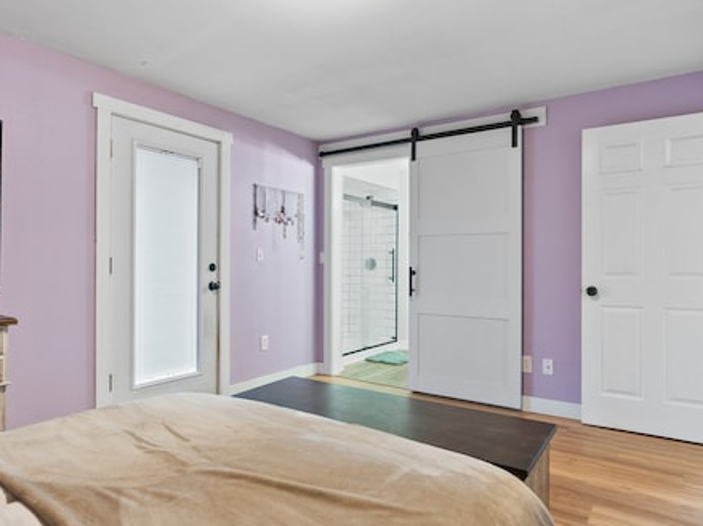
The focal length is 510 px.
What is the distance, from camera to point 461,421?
6.87ft

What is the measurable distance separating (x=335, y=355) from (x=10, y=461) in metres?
3.91

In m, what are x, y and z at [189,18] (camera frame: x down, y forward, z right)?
(-1.21, 2.46, -0.80)

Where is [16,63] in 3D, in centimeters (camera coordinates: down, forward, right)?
(-106, 257, -178)

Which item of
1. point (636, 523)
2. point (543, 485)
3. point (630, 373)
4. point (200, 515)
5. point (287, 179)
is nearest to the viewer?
point (200, 515)

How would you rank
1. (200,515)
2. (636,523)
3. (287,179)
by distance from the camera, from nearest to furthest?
(200,515), (636,523), (287,179)

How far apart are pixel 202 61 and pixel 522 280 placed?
2682 millimetres

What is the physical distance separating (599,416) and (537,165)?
5.83ft

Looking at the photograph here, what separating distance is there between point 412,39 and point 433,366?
254 centimetres

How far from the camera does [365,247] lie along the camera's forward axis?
597cm

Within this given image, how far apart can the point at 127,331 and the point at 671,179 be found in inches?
139

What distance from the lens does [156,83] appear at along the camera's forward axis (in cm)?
330

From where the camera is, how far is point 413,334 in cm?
428

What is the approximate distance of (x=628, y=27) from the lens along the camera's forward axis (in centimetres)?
272

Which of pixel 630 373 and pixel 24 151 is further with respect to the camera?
pixel 630 373

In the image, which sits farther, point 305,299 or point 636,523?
point 305,299

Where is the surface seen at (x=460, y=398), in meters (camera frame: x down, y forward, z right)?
(1.07, 4.09, 0.84)

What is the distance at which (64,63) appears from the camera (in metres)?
2.80

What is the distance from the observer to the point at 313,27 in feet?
8.48

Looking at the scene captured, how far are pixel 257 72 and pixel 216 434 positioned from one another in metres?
2.54

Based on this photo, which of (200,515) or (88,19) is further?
(88,19)

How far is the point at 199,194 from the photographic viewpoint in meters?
3.67

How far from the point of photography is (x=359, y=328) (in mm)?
5763
